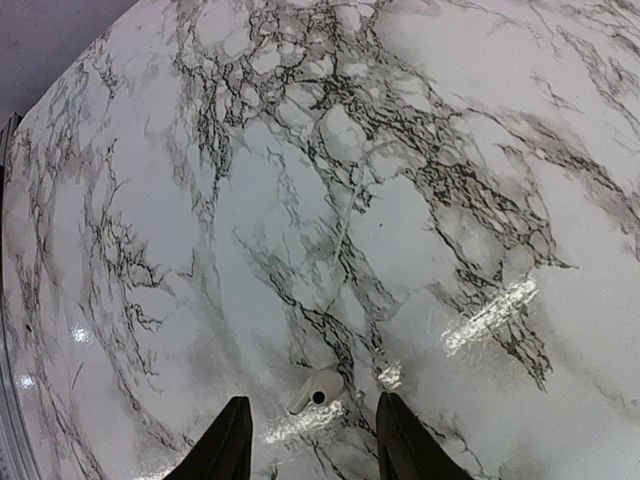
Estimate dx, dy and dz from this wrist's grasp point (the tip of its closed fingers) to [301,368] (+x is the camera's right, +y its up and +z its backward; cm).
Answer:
(-0.6, -1.1, -6.4)

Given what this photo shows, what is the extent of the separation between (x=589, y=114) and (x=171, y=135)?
274 millimetres

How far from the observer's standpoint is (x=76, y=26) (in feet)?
1.194

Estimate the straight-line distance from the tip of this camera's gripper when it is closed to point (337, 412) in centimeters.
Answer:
6.2

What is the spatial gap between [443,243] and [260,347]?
0.103 m

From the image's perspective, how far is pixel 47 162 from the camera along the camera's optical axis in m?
0.296

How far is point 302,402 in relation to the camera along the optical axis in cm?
15.2

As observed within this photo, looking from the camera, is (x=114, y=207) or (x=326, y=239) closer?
(x=326, y=239)

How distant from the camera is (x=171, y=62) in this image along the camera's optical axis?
0.261 m

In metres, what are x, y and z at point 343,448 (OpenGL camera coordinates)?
(0.015, -0.099, -0.141)

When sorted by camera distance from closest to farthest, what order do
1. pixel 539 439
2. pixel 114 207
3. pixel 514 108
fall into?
pixel 539 439
pixel 514 108
pixel 114 207

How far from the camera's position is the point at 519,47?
0.166 metres

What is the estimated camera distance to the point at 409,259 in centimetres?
15.6

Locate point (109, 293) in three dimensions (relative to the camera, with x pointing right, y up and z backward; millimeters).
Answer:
(-141, -39, -210)

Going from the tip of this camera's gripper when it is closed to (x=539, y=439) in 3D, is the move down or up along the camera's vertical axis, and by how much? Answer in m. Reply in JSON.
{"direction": "down", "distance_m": 0.039}

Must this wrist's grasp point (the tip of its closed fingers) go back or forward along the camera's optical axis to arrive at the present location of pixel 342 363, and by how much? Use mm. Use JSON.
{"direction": "forward", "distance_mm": 59}

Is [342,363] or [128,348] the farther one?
[128,348]

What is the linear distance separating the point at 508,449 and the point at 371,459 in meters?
0.064

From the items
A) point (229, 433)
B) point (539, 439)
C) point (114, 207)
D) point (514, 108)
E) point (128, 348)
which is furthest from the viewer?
point (114, 207)

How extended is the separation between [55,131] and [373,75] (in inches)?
14.02

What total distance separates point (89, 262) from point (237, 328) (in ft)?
0.472

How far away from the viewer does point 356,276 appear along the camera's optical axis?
162mm

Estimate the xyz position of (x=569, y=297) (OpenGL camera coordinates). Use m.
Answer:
(0.119, -0.027, -0.126)

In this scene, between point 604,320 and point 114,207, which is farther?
point 114,207

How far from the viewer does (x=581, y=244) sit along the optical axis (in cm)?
13.0

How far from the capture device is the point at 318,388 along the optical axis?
145mm

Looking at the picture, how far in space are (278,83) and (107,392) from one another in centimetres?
23.8
